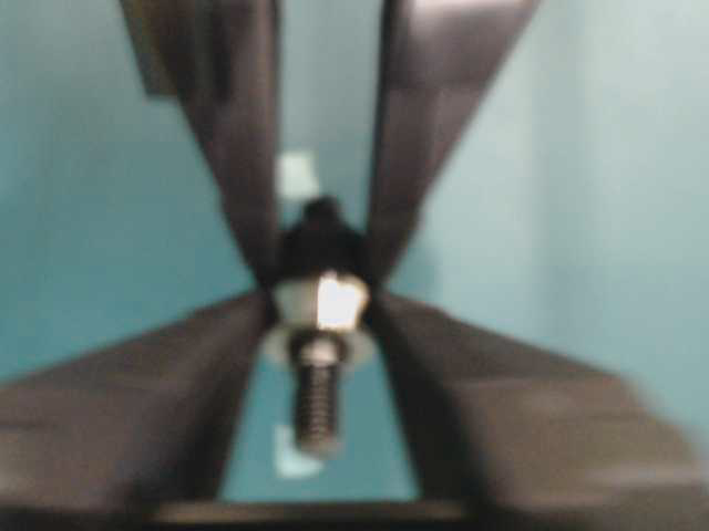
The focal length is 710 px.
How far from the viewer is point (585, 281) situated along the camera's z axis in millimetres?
233

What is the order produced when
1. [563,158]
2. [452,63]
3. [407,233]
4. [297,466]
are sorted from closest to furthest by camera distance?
1. [452,63]
2. [407,233]
3. [297,466]
4. [563,158]

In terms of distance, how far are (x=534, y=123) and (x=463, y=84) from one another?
149 mm

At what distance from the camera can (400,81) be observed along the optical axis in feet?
0.357

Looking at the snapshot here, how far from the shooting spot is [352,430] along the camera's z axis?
0.700ft

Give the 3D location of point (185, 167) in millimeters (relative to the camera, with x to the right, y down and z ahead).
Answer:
(-52, -31, 236)

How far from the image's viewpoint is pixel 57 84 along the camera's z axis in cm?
24.3

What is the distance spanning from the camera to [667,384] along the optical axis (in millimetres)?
224

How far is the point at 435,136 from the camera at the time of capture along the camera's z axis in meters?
0.117

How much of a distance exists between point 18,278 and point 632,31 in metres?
0.232

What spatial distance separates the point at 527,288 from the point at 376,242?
9.8 centimetres

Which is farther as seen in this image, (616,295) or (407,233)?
(616,295)

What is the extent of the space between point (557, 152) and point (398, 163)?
144mm

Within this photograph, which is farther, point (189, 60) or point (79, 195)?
point (79, 195)

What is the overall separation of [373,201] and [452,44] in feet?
0.104

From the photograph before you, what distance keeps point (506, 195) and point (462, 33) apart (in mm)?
144

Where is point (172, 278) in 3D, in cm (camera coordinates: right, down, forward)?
(-5.4, 0.6, 22.5)

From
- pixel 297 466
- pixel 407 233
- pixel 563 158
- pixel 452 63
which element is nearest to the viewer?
pixel 452 63

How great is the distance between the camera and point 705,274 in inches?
9.30

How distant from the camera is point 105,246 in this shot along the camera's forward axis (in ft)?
0.745

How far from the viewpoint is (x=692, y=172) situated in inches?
9.74

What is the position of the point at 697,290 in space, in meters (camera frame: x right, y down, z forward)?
(0.119, 0.010, 0.234)

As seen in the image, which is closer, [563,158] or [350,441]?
[350,441]
